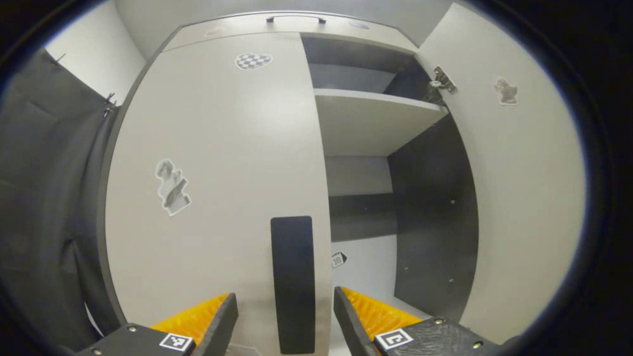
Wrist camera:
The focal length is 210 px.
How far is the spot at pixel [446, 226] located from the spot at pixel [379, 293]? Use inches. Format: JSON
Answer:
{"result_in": 12.1}
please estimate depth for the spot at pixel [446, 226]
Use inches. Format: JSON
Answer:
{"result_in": 13.1}
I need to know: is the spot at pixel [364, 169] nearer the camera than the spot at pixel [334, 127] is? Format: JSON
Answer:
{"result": false}
